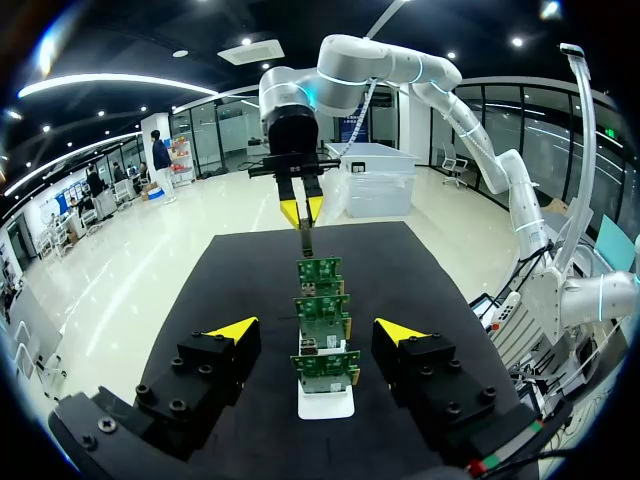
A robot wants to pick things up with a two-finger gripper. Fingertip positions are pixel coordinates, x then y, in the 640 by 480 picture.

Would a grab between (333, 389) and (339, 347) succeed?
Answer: Yes

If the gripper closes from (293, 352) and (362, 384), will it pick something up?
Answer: No

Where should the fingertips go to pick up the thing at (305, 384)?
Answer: [[286, 368], [365, 366]]

